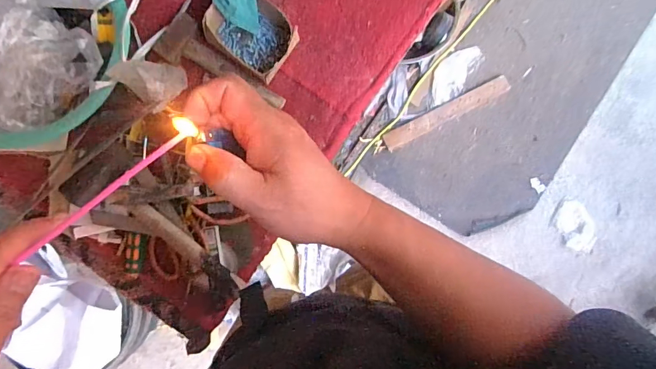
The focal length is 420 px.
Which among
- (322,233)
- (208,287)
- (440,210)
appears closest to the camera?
(322,233)

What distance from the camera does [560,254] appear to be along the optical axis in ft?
5.067

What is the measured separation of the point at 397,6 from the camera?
2.318 feet

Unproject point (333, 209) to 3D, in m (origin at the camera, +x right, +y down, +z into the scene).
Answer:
(0.004, 0.018, 0.306)

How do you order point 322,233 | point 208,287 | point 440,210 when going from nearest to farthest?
point 322,233, point 208,287, point 440,210

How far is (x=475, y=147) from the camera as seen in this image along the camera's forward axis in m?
1.559

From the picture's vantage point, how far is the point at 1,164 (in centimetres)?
67.1

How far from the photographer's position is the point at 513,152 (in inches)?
61.36

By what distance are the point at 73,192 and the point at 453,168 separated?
1254mm

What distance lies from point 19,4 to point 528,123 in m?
1.553

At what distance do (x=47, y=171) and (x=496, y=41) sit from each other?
152.9cm

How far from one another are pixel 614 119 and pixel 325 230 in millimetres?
1750

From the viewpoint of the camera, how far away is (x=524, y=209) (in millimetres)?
1557

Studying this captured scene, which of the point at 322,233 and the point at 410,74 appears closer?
the point at 322,233

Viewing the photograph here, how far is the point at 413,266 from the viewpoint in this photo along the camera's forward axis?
1.071 feet

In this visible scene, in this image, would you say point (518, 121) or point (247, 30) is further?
point (518, 121)

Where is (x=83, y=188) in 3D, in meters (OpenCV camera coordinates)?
(-0.354, 0.006, 0.604)

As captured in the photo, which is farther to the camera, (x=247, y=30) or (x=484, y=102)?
(x=484, y=102)

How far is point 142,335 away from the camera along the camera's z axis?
1137 mm

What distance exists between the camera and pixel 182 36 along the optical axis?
2.229 feet

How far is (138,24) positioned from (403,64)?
104.3cm

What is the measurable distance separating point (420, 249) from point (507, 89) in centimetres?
145.0

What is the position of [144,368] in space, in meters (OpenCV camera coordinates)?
(-0.661, 0.662, 1.503)
